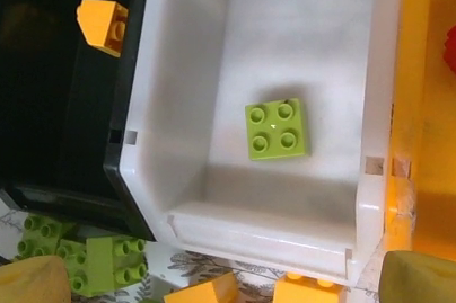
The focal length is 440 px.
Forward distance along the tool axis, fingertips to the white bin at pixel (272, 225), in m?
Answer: 0.105m along the approach axis.
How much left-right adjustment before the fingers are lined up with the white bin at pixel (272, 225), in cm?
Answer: Maybe 2.6cm to the right.
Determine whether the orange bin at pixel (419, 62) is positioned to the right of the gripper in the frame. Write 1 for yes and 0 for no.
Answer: 1
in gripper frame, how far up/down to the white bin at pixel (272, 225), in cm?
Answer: The gripper should go 7.6cm down.
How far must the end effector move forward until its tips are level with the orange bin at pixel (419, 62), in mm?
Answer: Approx. 88mm.
